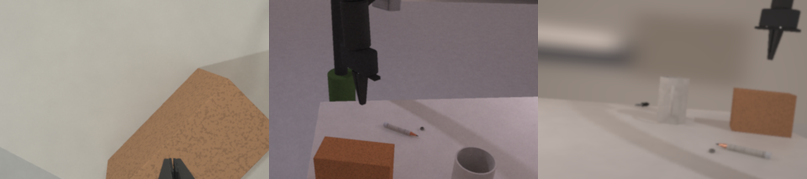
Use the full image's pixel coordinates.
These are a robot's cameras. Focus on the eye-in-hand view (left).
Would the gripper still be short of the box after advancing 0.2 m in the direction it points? no
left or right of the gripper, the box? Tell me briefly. Pretty sure it's right.
